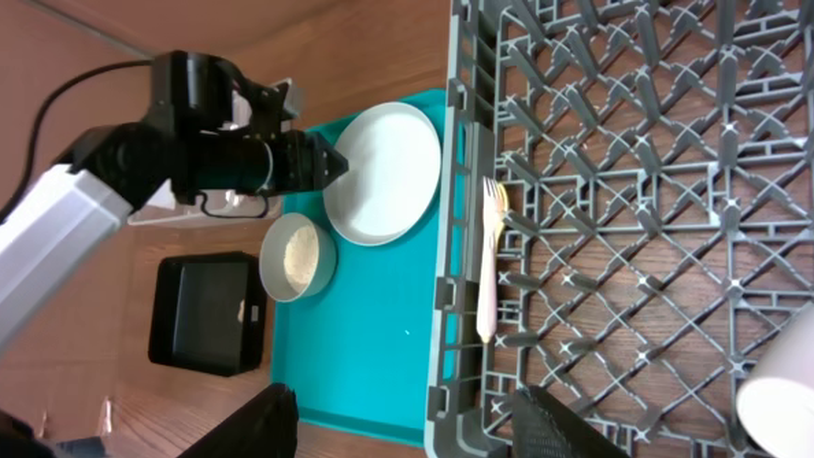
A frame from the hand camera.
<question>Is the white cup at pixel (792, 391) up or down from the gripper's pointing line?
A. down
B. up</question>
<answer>A</answer>
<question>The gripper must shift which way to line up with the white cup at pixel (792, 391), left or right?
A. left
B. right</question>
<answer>B</answer>
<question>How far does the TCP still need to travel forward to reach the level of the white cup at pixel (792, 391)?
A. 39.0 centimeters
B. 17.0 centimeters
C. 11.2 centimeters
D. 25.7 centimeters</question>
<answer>C</answer>
